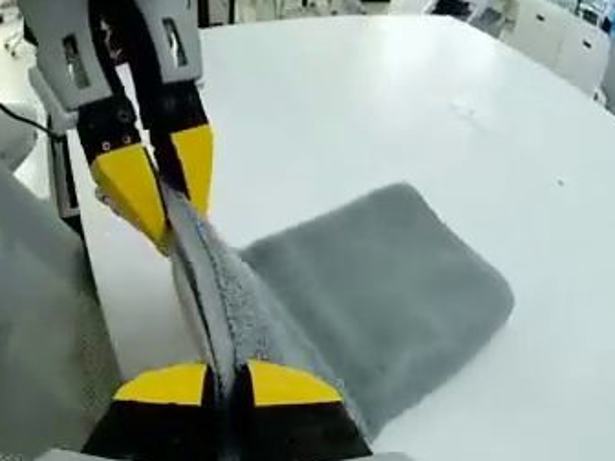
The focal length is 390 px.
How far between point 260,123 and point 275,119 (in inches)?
0.90

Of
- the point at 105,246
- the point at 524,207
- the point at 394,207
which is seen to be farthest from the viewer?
the point at 524,207

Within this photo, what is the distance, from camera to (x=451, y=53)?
0.808 m

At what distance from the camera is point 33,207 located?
26.6cm

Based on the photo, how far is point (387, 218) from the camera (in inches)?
15.06

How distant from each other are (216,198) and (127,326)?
159 mm

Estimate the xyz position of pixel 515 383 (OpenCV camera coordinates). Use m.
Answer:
(0.181, 0.129, 0.276)

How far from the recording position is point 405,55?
74.0 centimetres

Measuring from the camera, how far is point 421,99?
59.6 centimetres

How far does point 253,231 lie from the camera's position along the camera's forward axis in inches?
13.83

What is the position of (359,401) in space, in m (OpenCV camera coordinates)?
(0.042, 0.120, 0.256)

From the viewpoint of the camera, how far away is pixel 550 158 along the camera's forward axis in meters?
0.535

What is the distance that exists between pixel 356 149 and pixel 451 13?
93.82 inches

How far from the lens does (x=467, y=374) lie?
0.280m

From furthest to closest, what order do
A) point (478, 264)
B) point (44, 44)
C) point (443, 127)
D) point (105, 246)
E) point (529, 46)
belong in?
point (529, 46), point (443, 127), point (478, 264), point (105, 246), point (44, 44)

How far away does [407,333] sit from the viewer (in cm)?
29.7

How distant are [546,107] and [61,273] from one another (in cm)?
88.3

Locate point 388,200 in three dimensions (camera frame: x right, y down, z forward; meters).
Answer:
(0.086, -0.030, 0.401)

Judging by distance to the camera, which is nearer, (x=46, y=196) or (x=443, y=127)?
(x=46, y=196)

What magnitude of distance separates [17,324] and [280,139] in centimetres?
35.1

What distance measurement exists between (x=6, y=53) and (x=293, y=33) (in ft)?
10.164

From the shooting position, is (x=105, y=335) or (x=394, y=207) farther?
(x=394, y=207)

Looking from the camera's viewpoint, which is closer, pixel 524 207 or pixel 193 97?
pixel 193 97
